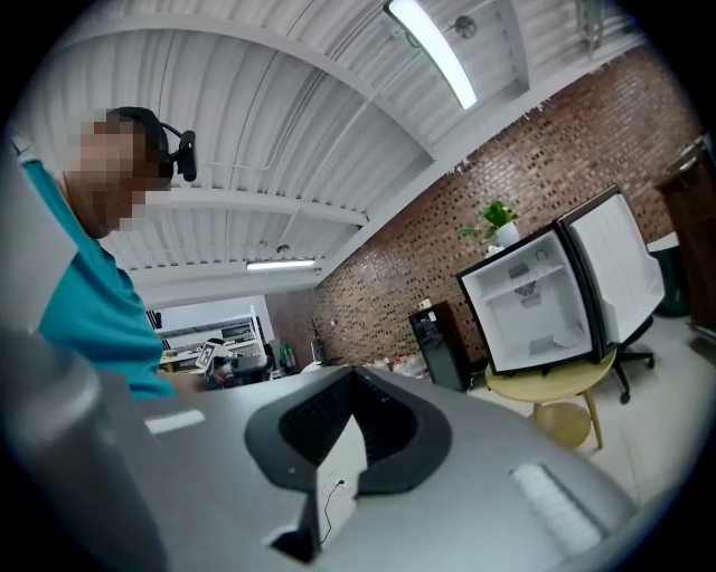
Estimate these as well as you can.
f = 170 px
What's the distance to the spot at (x=330, y=411) from the camera position? Report lengths in centimetres. A rough figure will do. 8 cm
Who's closer to the camera, the spot at (x=333, y=407) or the spot at (x=462, y=398)? the spot at (x=462, y=398)
Taking 2 cm as the threshold, is the spot at (x=271, y=411) beyond it from the camera? Answer yes or no. yes
